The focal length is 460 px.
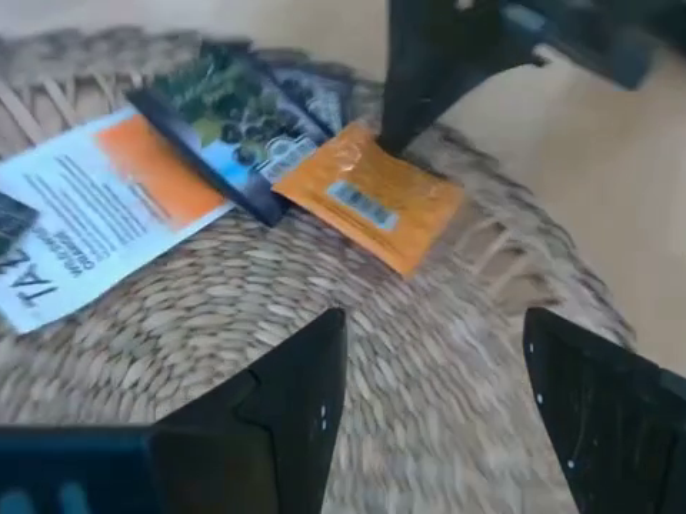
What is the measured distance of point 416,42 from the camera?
0.197 metres

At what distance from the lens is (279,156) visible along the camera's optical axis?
0.667 ft

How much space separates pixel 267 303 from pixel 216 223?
0.038 metres

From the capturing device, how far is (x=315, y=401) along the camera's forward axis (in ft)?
0.297

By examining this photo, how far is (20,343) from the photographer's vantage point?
0.500 ft

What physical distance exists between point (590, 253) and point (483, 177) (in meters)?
0.071

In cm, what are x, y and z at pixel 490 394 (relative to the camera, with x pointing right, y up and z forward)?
(6.0, -5.6, 18.5)

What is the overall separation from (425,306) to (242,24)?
182mm

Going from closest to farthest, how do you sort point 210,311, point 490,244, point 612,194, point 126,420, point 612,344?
point 612,344 → point 126,420 → point 210,311 → point 490,244 → point 612,194

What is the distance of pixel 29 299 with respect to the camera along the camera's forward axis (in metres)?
0.157

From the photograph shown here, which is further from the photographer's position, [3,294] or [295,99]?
[295,99]

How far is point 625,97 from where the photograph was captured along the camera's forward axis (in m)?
0.327

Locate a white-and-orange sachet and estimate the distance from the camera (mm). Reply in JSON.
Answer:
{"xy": [97, 214], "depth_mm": 175}

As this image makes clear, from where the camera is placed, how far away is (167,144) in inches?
7.79

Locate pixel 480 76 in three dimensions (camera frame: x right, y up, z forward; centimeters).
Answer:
(6.3, 8.2, 20.5)

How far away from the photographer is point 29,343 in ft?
0.503

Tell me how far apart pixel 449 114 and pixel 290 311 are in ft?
0.513

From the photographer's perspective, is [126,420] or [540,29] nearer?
[126,420]
